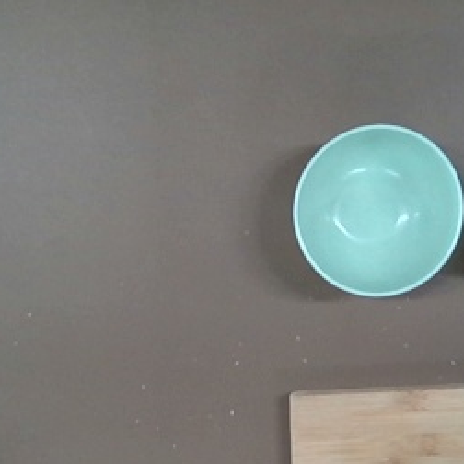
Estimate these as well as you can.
How far should the jaws open to grab the green bowl seen at (380, 199)?
A: 49.6cm B: 24.3cm C: 11.9cm D: 5.8cm
C
